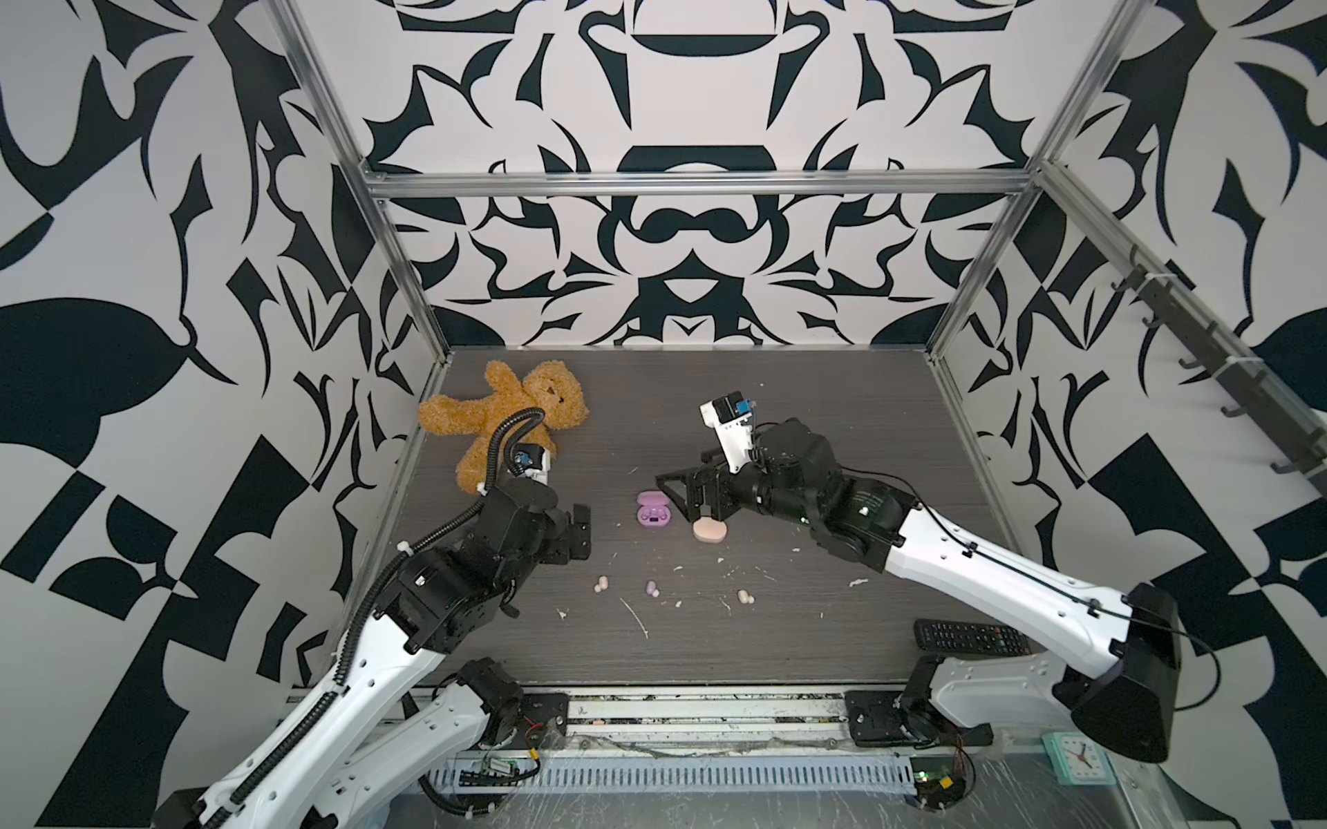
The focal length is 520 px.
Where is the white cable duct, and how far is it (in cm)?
(558, 772), 71.7 cm
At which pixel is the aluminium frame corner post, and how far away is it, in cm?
(972, 288), 112.8 cm
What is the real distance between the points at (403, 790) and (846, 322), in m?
1.158
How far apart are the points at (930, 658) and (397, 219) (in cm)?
116.5
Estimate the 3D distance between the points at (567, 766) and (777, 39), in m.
1.098
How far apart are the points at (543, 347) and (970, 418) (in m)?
0.999
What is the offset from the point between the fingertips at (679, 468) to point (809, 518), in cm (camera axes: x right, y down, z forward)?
13.1, 3.2, -16.9
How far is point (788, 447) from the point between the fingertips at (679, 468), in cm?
21.7
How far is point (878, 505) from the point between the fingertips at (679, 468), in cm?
27.0
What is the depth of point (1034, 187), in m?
0.940
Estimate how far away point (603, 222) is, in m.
1.040
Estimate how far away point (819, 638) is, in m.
0.843
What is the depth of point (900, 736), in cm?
74.1
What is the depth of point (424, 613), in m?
0.452
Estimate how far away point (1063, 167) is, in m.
0.897
